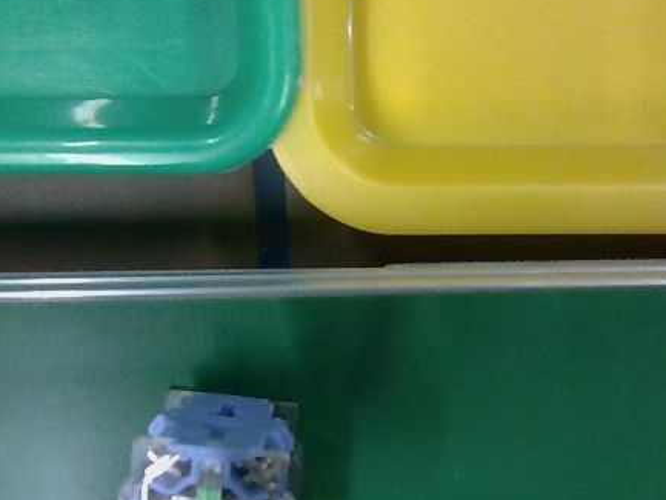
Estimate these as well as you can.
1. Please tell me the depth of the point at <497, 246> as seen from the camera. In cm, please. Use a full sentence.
In this image, the depth of the point at <497, 246> is roughly 22.3cm.
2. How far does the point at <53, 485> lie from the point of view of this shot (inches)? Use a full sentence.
The point at <53, 485> is at a depth of 7.1in.
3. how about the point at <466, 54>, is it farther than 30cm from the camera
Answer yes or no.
no
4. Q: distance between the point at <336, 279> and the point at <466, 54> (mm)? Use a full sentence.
The estimated distance from the point at <466, 54> to the point at <336, 279> is 91mm.
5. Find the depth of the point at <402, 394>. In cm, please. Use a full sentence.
Looking through the camera, the point at <402, 394> is about 17.2cm away.
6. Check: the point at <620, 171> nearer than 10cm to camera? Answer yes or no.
no
